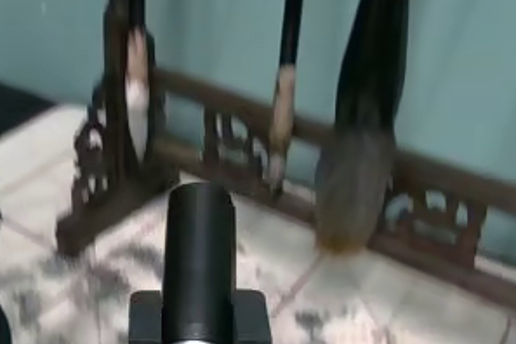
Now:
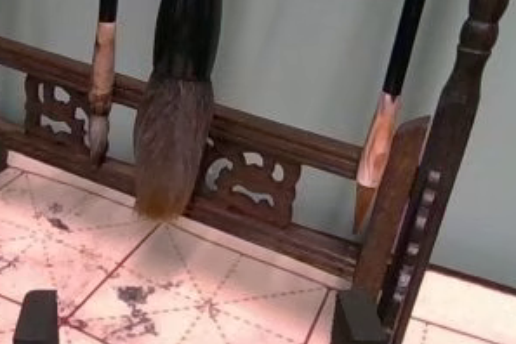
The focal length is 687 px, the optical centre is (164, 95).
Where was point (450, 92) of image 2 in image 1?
out of view
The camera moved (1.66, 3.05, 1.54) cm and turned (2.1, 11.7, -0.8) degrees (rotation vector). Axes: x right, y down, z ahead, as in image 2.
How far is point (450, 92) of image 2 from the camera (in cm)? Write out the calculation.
Same point in image 1: out of view, so can't triangulate
Estimated depth ≈ 24.5 cm
